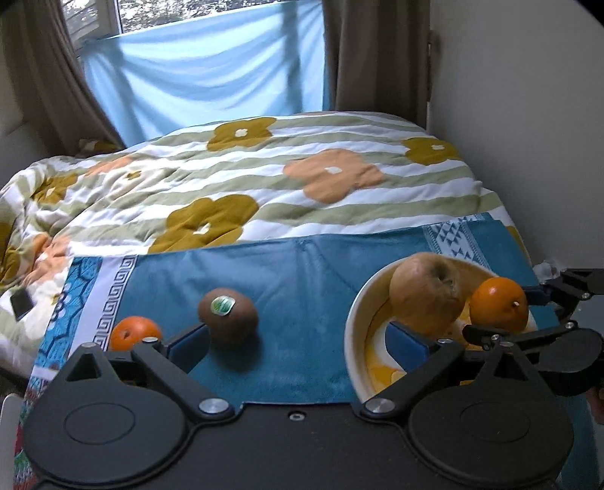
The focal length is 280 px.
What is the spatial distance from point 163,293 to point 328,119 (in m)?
1.001

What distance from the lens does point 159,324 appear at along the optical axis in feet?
0.911

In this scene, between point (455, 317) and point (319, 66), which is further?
point (319, 66)

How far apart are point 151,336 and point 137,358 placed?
0.575 feet

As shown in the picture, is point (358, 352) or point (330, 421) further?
point (358, 352)

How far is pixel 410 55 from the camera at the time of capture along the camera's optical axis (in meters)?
1.018

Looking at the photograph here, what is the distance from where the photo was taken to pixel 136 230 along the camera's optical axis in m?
0.718

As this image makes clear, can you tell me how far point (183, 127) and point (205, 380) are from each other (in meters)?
1.520

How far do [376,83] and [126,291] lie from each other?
1385 mm

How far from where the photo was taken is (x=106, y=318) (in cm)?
28.4

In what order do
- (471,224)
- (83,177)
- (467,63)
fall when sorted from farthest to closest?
(83,177), (467,63), (471,224)

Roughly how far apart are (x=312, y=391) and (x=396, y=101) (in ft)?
4.759

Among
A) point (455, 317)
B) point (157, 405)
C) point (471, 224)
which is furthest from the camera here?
point (471, 224)

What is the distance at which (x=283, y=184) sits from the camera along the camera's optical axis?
769 mm

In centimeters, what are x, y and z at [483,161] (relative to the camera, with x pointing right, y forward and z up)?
(73.6, 88.3, 39.4)

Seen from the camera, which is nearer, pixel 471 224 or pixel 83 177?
pixel 471 224

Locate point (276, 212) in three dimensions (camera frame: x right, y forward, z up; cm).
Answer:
(-5.1, 69.6, 12.4)

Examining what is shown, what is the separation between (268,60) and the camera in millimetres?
1177

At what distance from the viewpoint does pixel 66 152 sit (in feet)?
3.871

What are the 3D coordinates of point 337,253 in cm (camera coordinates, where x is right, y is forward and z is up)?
(4.7, 33.1, 0.9)

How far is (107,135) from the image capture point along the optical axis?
1230 millimetres

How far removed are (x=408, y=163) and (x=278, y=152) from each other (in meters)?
0.435

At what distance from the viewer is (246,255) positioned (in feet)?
1.112
